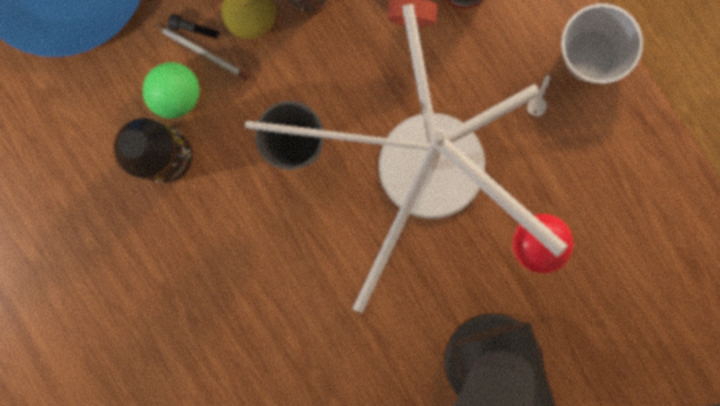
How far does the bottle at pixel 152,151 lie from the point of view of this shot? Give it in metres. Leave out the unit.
1.22
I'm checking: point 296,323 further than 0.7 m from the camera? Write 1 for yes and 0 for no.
1
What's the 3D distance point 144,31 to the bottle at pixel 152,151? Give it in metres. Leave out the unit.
0.22
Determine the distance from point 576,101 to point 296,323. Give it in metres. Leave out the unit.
0.43
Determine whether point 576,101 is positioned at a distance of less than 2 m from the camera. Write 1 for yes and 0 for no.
1
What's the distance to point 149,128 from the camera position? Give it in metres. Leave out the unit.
1.23
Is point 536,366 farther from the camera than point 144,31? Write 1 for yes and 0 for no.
0
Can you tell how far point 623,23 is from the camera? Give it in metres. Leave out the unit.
1.28
